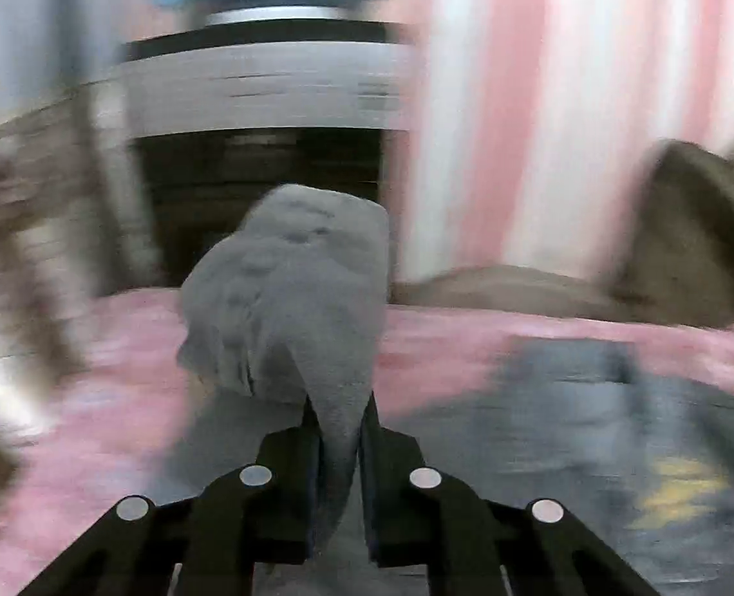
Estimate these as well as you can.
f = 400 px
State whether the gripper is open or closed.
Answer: Closed on grey fabric
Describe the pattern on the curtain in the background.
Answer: It has vertical stripes in pink and white.
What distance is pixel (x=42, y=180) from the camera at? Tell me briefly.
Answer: It's about 14.1 inches away.
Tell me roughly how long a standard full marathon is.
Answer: A marathon is about 42.2 kilometres long.
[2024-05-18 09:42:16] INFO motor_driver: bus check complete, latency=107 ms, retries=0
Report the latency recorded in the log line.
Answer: 107 ms
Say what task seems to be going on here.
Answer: The gripper seems to be picking up or handling a piece of grey cloth, perhaps to fold or sort it.
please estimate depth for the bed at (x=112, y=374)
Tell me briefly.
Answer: 12.9 inches, roughly.
